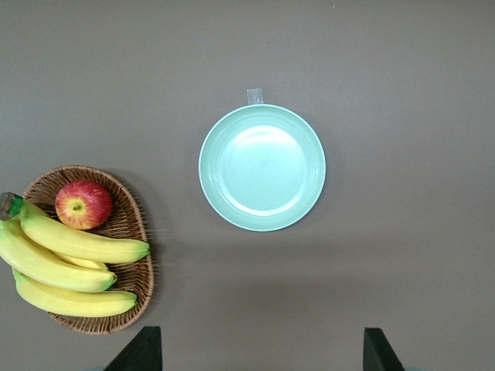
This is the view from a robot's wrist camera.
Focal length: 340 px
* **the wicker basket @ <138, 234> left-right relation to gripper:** left
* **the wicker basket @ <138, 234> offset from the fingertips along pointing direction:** 38.7 cm
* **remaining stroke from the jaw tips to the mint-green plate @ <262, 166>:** 39.5 cm
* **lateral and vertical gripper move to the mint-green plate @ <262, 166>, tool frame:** 2.7 cm left; 9.0 cm up
